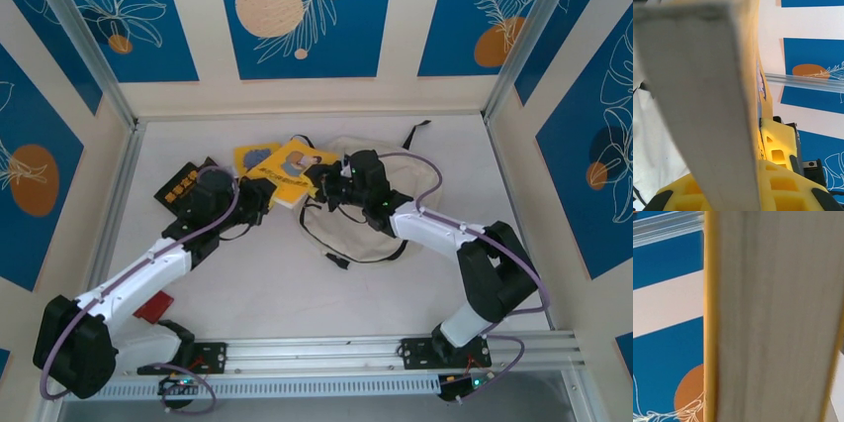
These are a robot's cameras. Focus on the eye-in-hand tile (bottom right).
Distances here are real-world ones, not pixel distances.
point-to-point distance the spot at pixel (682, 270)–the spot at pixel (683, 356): 201mm.
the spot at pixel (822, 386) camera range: 47mm.
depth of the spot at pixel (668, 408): 656mm.
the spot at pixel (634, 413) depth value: 652mm.
